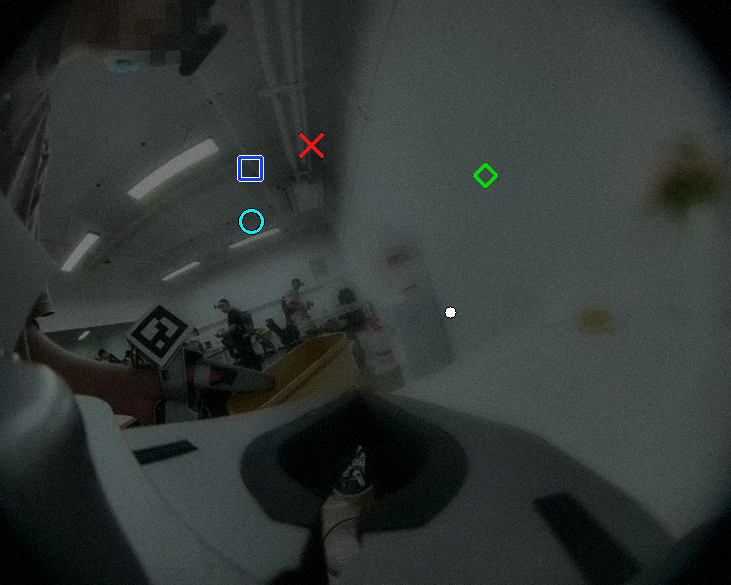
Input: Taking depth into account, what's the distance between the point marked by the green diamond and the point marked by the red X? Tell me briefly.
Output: About 313.1 cm.
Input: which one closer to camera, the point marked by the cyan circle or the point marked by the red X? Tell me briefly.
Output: The point marked by the red X, I think.
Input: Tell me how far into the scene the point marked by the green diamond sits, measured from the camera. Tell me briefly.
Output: 52.7 cm from the camera.
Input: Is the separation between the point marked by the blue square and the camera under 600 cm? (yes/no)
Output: Yes.
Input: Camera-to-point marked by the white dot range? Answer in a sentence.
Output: It's roughly 104.8 cm from the lens.
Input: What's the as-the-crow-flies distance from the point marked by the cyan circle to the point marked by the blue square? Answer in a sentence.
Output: I get 170.5 cm.
